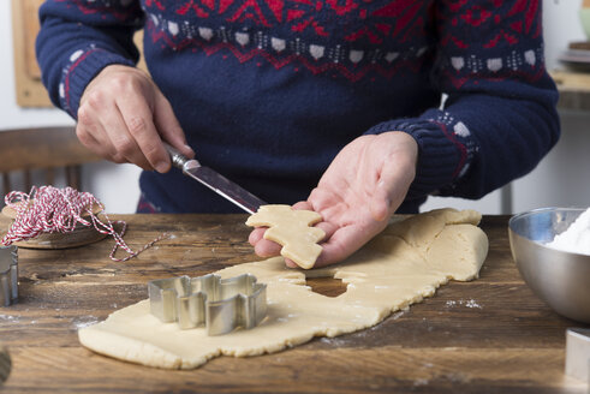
Q1. I want to know how far the rolled-out cookie dough at [305, 310] is from the camera. In m, please. Digits only.
A1. 0.988

Q2. Is the kitchen knife at [215, 181] more than 0.04 m wide, edge to edge?
A2. Nope

Q3. Which thing is bigger actually, the rolled-out cookie dough at [305, 310] or the metal cookie cutter at [209, 302]?
A3. rolled-out cookie dough

Q4. Looking at this photo, what's the depth of the metal cookie cutter at [209, 302]? In m, please. Digits only.
A4. 0.929

Q5. Please report the distance between the lens and the kitchen knife at [215, 181]. In m, please. Digits only.
A5. 1.194

